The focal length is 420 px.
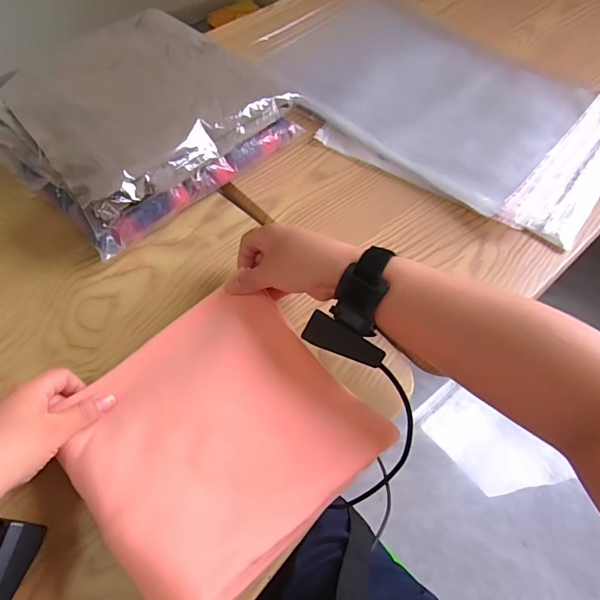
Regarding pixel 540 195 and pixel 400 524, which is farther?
pixel 400 524

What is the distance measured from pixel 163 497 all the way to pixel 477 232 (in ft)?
1.38

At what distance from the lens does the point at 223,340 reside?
1.199ft

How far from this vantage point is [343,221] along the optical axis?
0.49 m

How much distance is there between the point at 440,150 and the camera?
0.55 m

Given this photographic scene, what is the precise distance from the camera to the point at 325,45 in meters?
0.61

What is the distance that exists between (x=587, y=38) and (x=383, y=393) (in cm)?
70.2

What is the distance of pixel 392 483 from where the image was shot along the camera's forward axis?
1032mm

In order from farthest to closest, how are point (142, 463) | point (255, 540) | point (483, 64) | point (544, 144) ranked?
point (483, 64), point (544, 144), point (142, 463), point (255, 540)

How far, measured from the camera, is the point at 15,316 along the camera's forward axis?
406 millimetres

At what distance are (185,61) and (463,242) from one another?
37.3 centimetres

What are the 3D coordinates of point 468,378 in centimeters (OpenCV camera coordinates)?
(12.6, 5.9, 31.5)

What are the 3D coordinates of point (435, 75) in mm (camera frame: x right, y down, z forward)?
(190, -315, 626)

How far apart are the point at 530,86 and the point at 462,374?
0.52m

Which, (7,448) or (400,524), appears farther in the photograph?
(400,524)

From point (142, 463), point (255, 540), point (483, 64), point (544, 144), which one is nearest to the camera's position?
point (255, 540)

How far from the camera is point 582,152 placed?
55.3 centimetres

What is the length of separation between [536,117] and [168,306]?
1.773 feet

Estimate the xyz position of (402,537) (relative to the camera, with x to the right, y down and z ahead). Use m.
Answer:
(0.246, 0.571, 0.982)

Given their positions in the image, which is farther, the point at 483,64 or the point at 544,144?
the point at 483,64

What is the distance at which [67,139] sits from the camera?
41.5cm

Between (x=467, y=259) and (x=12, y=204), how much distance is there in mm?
514

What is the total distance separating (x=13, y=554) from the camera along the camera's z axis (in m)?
0.26
